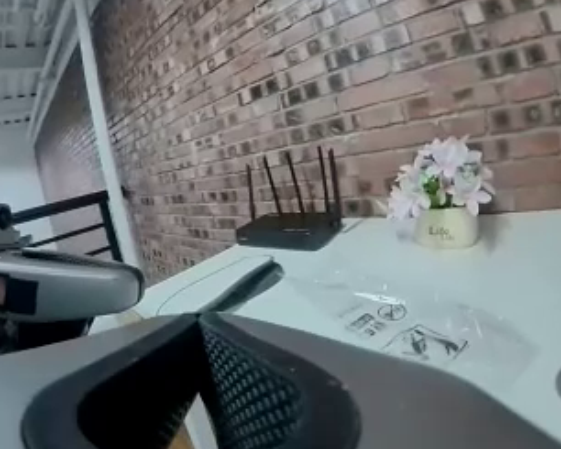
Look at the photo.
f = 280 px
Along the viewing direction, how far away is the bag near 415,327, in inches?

The camera is 14.3 in from the bag near 415,327.

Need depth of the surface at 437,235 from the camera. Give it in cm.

Its depth is about 54.2 cm.

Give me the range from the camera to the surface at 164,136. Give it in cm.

129.9 cm, roughly.

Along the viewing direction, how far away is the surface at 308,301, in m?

It's about 0.471 m away.

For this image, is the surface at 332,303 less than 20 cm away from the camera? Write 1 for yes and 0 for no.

0

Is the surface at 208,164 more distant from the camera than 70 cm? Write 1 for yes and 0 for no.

1

